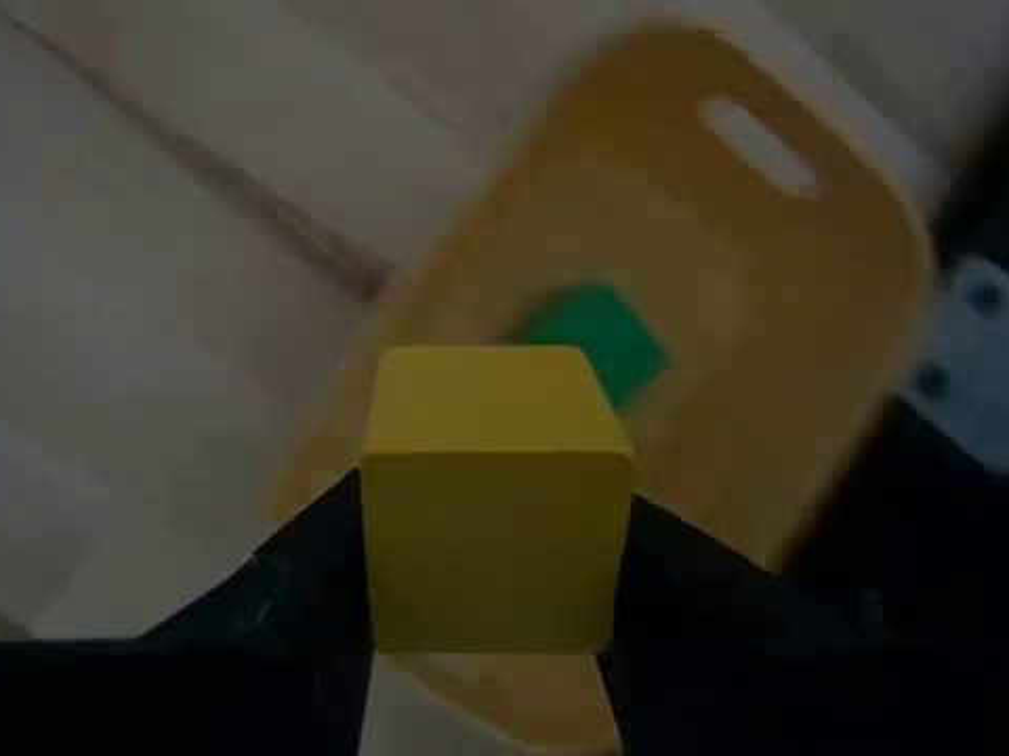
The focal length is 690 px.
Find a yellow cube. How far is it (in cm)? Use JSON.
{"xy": [492, 494], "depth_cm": 8.1}
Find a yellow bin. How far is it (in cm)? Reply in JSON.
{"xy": [791, 232], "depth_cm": 18.0}
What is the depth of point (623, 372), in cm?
18.2
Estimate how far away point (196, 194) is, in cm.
19.0
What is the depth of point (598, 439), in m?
0.081
